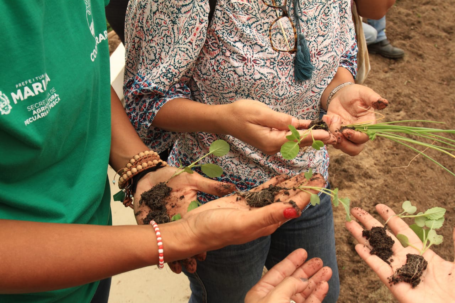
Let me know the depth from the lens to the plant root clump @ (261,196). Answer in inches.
25.6 inches
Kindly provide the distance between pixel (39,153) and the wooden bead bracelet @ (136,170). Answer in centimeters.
17.5 centimeters
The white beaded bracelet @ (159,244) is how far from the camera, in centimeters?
57.9 centimeters
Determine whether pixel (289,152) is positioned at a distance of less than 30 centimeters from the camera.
no
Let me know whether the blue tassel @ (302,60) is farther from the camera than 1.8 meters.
no
